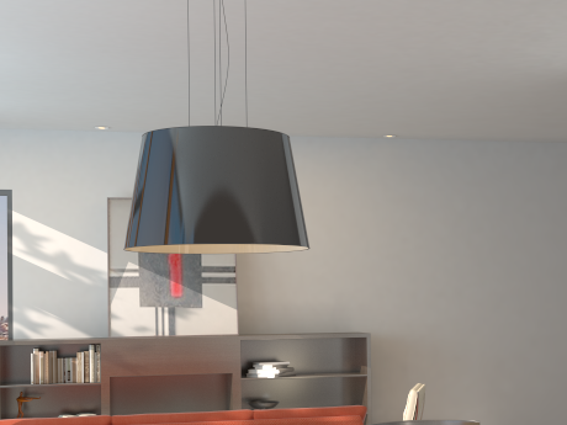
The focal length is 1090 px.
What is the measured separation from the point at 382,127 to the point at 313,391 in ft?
8.80

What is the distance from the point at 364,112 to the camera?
32.1 ft

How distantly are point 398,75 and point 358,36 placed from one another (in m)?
1.24

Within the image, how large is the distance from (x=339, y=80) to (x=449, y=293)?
3.60 m

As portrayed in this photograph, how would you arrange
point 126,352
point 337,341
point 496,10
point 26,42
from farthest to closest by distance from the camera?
point 337,341
point 126,352
point 26,42
point 496,10

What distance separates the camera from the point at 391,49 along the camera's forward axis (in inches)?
292

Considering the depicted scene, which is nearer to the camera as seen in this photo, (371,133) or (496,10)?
(496,10)

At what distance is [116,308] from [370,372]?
8.07 feet

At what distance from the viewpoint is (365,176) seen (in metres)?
11.2

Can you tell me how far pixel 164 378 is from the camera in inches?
396

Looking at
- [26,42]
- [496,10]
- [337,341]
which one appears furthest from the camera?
[337,341]

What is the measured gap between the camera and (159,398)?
1005 centimetres

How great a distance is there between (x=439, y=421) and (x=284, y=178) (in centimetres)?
145

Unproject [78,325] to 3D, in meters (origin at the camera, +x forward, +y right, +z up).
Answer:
(10.66, -1.95, -1.09)

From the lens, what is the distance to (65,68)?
8.07 meters

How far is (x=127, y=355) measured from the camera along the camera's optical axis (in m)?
10.0

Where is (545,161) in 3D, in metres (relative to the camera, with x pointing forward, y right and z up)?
(11.52, 2.80, 0.55)

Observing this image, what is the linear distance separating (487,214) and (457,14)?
513 centimetres

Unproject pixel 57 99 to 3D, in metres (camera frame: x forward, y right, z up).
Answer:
(9.22, -1.82, 0.91)

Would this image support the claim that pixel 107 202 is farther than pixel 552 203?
No

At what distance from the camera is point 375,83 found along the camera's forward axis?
335 inches

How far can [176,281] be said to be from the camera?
10557 millimetres

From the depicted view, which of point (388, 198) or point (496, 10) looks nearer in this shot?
point (496, 10)
